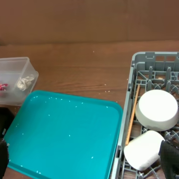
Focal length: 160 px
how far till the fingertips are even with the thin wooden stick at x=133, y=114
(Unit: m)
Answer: ~0.331 meters.
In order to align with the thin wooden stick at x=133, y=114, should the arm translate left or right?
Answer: Right.
